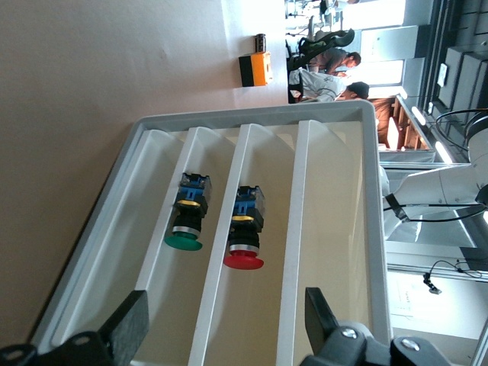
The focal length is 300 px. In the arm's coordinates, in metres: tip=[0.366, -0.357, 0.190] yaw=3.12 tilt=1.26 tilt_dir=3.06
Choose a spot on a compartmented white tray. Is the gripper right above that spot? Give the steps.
Compartmented white tray: at (203, 312)
Where the gripper would land: left of the picture
Gap right in the picture ≈ 0.054 m
Gap up in the picture ≈ -0.048 m
Picture right, in the arm's axes = (cos(yaw), sin(yaw)) = (cos(3.12), sin(3.12)) = (-1.000, 0.022)
Picture up, in the arm's axes = (-sin(yaw), cos(yaw)) = (-0.022, -1.000)
Move = gap right · picture right + gap up · picture up = 0.054 · (-1.000, 0.022) + (-0.048) · (-0.022, -1.000) = (-0.053, 0.049) m
Target = tip + move = (0.366, -0.357) + (-0.053, 0.049) = (0.313, -0.308) m
Length of the move = √((-0.053)² + 0.049²) = 0.072 m
Lined up (within 0.02 m)? 0.072 ≥ 0.02, so no
